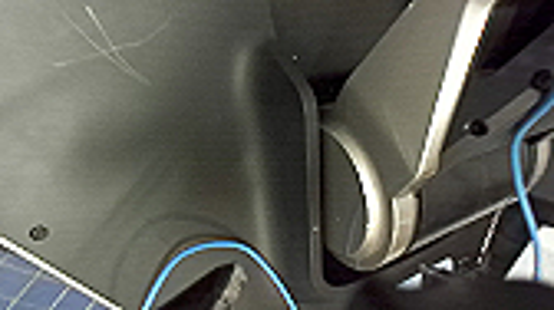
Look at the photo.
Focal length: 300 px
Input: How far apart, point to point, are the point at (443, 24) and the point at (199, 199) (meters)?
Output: 0.182m
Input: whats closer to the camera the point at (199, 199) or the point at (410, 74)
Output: the point at (410, 74)
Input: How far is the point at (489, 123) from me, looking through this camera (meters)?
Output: 0.158m
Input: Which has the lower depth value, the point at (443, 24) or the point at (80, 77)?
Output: the point at (443, 24)
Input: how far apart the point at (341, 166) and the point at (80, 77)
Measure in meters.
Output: 0.168m
